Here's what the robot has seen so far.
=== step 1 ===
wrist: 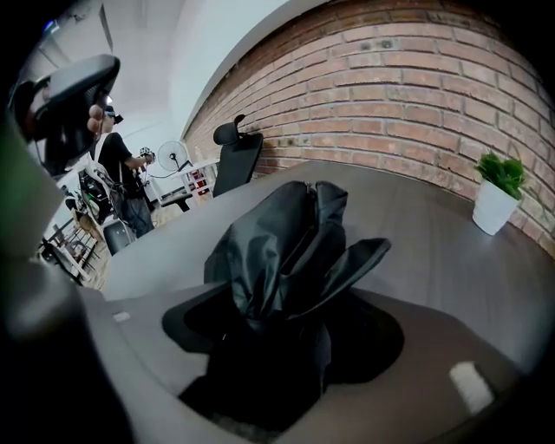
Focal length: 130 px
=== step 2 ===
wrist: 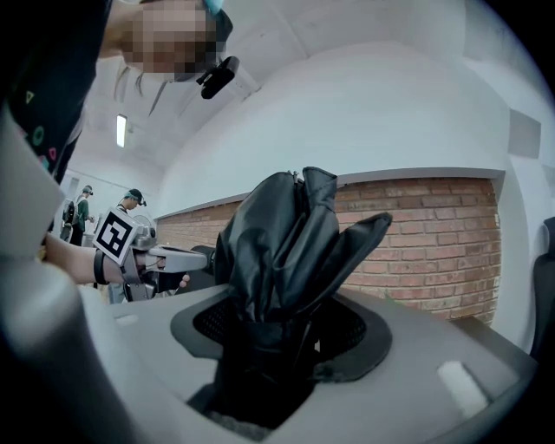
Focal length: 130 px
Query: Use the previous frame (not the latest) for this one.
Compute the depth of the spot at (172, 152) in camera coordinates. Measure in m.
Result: roughly 2.57 m
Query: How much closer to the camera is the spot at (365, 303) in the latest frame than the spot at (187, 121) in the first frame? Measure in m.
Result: 1.41 m
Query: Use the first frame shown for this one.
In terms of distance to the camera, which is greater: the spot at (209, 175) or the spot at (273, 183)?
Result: the spot at (209, 175)
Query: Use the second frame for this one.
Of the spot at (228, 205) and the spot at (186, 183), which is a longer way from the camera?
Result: the spot at (186, 183)
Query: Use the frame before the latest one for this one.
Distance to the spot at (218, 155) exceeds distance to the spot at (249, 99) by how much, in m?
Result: roughly 0.78 m
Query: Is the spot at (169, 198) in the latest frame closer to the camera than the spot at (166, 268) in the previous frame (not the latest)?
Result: no
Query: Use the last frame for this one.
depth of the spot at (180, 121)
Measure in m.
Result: roughly 1.74 m
